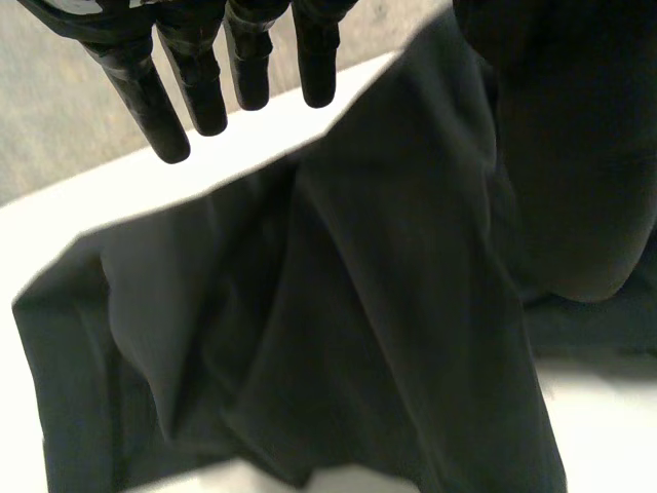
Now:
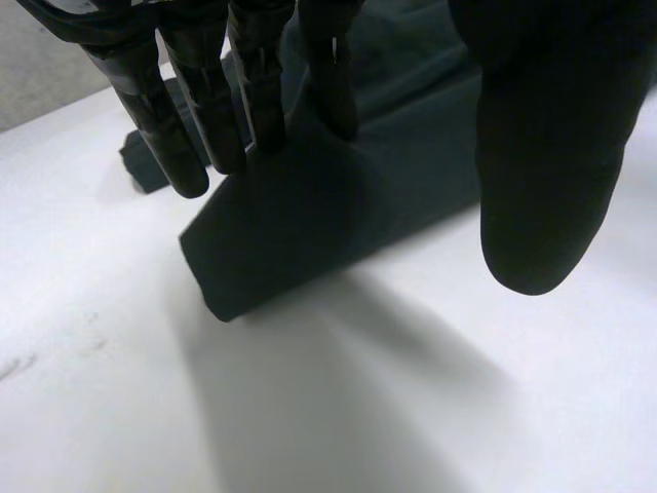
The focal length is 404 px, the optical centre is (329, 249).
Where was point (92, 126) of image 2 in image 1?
[174, 173]
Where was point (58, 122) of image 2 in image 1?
[150, 161]
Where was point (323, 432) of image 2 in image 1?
out of view
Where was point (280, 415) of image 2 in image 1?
out of view
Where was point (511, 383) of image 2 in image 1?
out of view
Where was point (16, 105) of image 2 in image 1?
[121, 140]
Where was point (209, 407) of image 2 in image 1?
out of view
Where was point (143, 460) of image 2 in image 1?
out of view
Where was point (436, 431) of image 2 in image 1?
out of view
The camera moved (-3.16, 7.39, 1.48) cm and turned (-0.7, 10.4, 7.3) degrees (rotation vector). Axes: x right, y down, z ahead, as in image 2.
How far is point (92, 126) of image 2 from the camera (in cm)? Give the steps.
Same point in image 1: (174, 173)
Lens distortion: small
Corrected for the turn = (174, 173) rotated by (0.7, -10.4, -7.3) degrees = (72, 188)
Shift in y = 188 - 126 = 62 px
Pixels from centre = 188 - 249 = -61 px
Depth = (focal length · move down - pixels from centre · move ahead) / shift = (404 · 7.39 - (-61) · 1.48) / 62 = (2985.56 - (-90.28)) / 62 = 3075.84 / 62 = 49.6 cm
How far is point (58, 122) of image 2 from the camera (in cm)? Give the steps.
Same point in image 1: (150, 161)
Lens distortion: small
Corrected for the turn = (150, 161) rotated by (0.7, -10.4, -7.3) degrees = (41, 177)
Shift in y = 177 - 122 = 55 px
Pixels from centre = 177 - 249 = -72 px
Depth = (focal length · move down - pixels from centre · move ahead) / shift = (404 · 7.39 - (-72) · 1.48) / 55 = (2985.56 - (-106.56)) / 55 = 3092.12 / 55 = 56.2 cm
